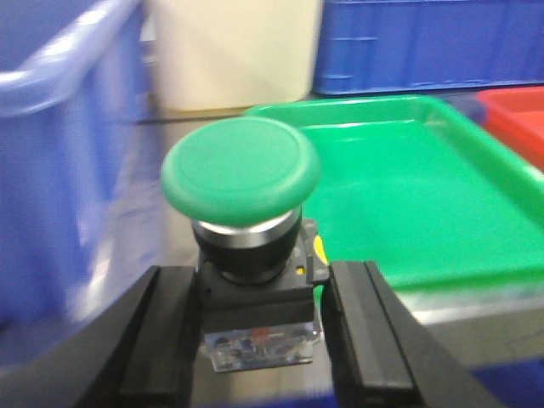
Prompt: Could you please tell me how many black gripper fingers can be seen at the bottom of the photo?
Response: There are two black gripper fingers.

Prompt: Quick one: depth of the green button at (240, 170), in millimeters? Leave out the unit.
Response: 92

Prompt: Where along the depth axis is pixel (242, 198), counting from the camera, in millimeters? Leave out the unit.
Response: 86

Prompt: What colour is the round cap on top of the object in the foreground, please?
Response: Green

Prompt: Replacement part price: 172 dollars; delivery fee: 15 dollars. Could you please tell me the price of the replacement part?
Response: The replacement part costs 172 dollars.

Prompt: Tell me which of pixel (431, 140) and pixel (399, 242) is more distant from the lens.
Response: pixel (431, 140)

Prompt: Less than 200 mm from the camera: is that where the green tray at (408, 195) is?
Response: No.

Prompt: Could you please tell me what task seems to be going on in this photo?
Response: Picking up a push button

